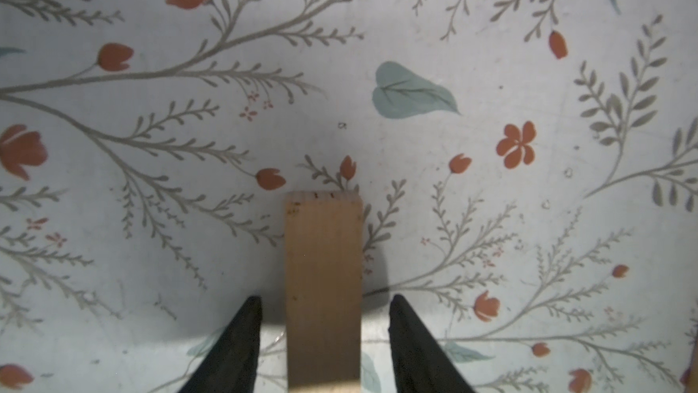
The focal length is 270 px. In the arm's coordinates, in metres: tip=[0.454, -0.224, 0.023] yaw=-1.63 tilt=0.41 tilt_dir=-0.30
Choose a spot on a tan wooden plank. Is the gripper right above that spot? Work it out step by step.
Tan wooden plank: at (316, 314)
Spot straight below the gripper: (323, 308)
Error right in the picture ≈ -0.003 m
Error up in the picture ≈ 0.006 m, after correcting for the viewing angle (in raw pixels, the point is below the landing spot)
Picture right, in the arm's axes = (cos(yaw), sin(yaw)) = (cos(-1.63), sin(-1.63)) = (-0.059, -0.998)
Picture up, in the arm's axes = (-sin(yaw), cos(yaw)) = (0.998, -0.059)
Move = error right × picture right + error up × picture up = -0.003 × (-0.059, -0.998) + 0.006 × (0.998, -0.059) = (0.006, 0.003) m
Goal = tip + move = (0.454, -0.224) + (0.006, 0.003) = (0.460, -0.221) m
Length of the move = √(0.006² + 0.003²) = 0.007 m
Lined up (within 0.02 m)? 0.007 < 0.02, so yes
